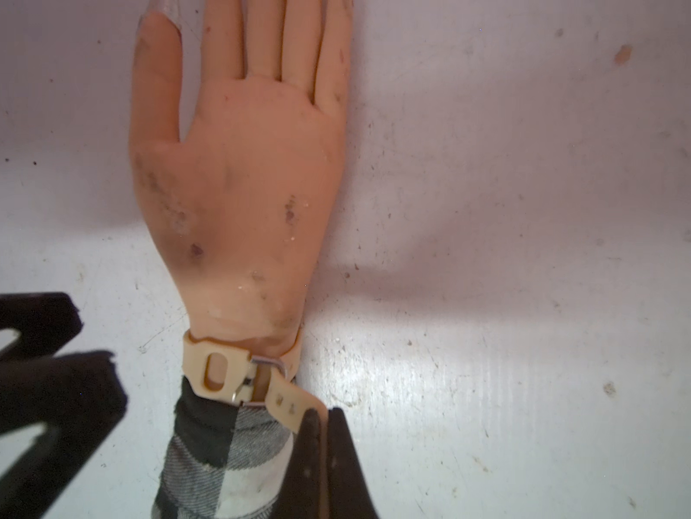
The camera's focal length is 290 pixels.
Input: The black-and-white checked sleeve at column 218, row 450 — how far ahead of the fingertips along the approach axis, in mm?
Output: 12 mm
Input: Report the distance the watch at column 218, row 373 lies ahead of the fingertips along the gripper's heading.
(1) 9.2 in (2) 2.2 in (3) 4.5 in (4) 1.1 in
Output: (4)
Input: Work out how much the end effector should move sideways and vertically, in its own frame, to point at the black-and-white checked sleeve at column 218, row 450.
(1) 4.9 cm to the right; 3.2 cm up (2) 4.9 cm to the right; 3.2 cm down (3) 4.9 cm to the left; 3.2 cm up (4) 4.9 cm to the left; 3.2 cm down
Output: (4)
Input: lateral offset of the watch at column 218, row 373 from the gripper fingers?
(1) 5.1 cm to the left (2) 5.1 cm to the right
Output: (1)
